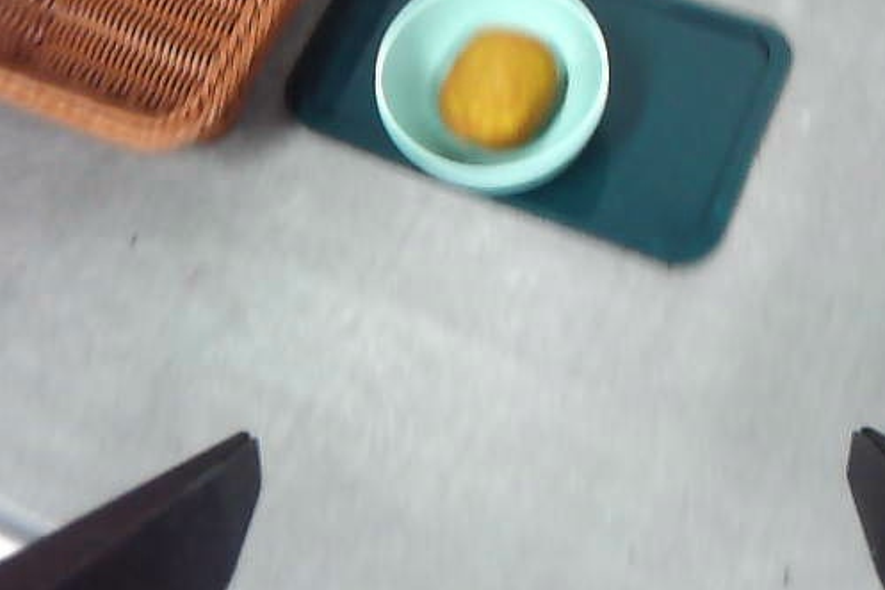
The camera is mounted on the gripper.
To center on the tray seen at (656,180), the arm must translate right.
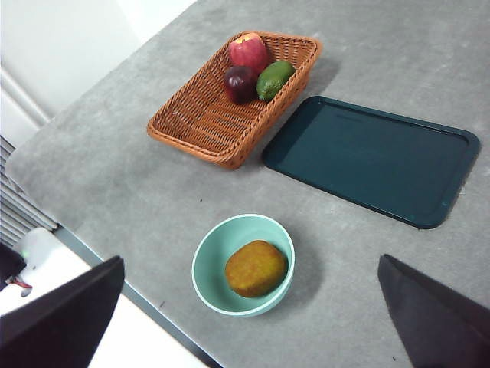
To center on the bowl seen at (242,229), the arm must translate left.
